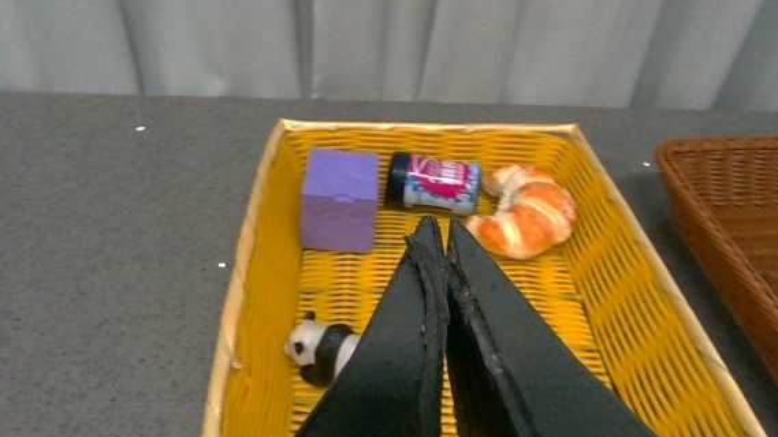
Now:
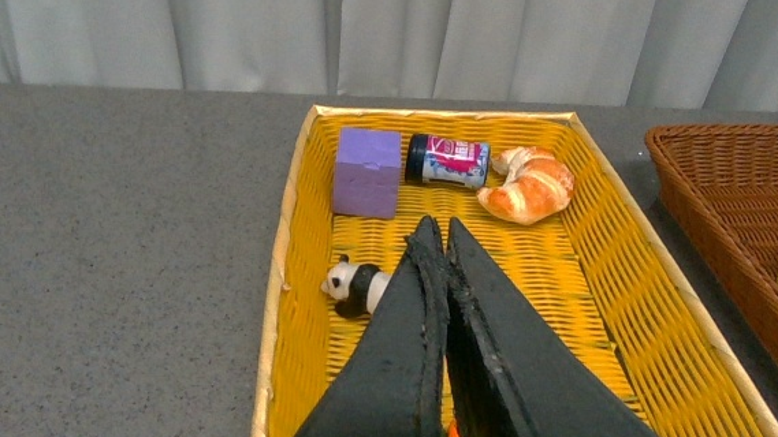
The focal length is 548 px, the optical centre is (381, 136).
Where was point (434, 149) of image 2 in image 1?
[417, 171]
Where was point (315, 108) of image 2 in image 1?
[282, 122]
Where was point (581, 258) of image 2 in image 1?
[584, 299]
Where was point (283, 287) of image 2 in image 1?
[232, 365]
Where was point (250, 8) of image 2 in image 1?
[211, 5]
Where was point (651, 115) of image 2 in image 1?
[657, 118]
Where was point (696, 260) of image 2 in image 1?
[712, 295]
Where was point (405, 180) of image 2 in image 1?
[385, 205]
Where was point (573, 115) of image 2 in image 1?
[574, 127]
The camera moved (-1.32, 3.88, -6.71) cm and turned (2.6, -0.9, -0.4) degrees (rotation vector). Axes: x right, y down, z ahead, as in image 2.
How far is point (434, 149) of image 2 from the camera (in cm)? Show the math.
Match in image 1: (417, 171)
Lens distortion: small
With the camera's turn undone = (417, 171) rotated by (-2.6, 0.9, 0.4) degrees = (425, 196)
Disparity in y = 196 - 149 = 47 px
Pixels from centre = 196 - 136 = 60 px
Depth = (focal length · move down - pixels from centre · move ahead) / disparity = (548 · 3.88 - 60 · (-6.71)) / 47 = (2126.24 - (-402.6)) / 47 = 2528.84 / 47 = 53.8 cm
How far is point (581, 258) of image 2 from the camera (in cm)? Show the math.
Match in image 1: (584, 299)
Lens distortion: small
With the camera's turn undone = (584, 299) rotated by (-2.6, 0.9, 0.4) degrees = (596, 329)
Disparity in y = 329 - 258 = 71 px
Pixels from centre = 329 - 136 = 193 px
Depth = (focal length · move down - pixels from centre · move ahead) / disparity = (548 · 3.88 - 193 · (-6.71)) / 71 = (2126.24 - (-1295.03)) / 71 = 3421.27 / 71 = 48.2 cm
